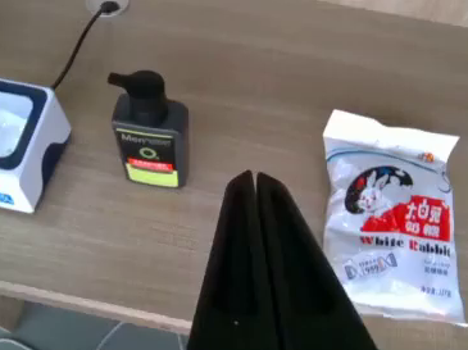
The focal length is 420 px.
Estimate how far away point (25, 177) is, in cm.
39.1
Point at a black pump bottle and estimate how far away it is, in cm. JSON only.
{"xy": [150, 141], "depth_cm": 37.4}
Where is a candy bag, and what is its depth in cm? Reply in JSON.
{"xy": [392, 217], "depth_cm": 41.4}
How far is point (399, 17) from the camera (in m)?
0.608
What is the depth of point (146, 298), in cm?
39.7
